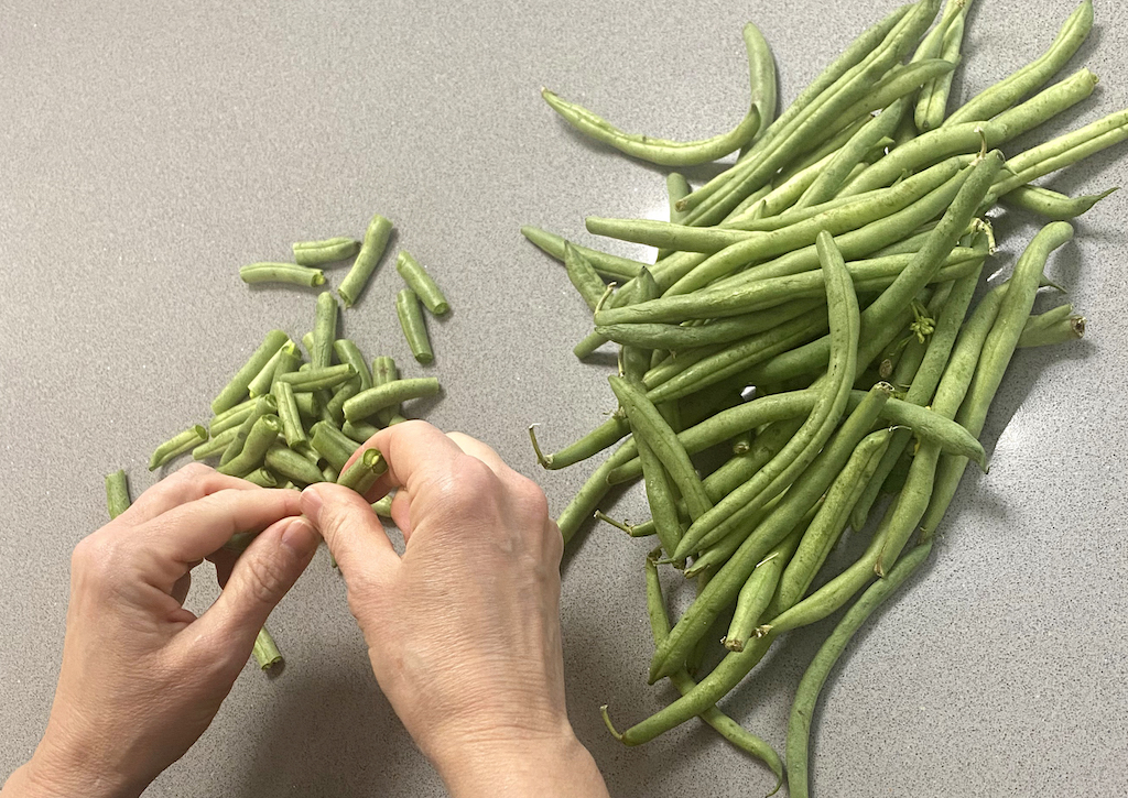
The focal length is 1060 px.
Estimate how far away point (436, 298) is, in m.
0.432
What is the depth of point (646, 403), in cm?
37.0
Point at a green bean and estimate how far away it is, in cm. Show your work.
Pixel: (771, 291)
Edges: (596, 321), (982, 253)
Size in pixels = √((982 - 596)² + (321 - 253)²) = 392 px
True size ≈ 13.2 cm
Depth = focal length · true size / size in pixels = 1060 · 13.2 / 392 = 35.7 cm
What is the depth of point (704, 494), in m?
0.368
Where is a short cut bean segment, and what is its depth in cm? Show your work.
Pixel: (366, 261)
Edges: (345, 307), (384, 219)
Size in pixels = √((384 - 345)² + (307 - 219)²) = 96 px
True size ≈ 4.1 cm
Depth = focal length · true size / size in pixels = 1060 · 4.1 / 96 = 45.3 cm
